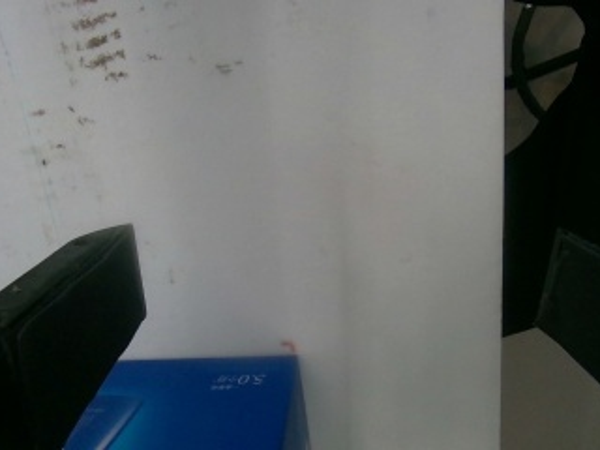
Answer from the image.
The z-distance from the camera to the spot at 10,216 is 277 millimetres.
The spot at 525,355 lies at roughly 998 millimetres from the camera.
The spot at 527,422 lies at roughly 1057 millimetres from the camera.
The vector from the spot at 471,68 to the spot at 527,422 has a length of 1140 millimetres.
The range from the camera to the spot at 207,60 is 242 millimetres.
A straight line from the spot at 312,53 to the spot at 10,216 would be 231 millimetres long.
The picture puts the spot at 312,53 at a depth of 236 millimetres.
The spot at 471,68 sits 232 millimetres from the camera.
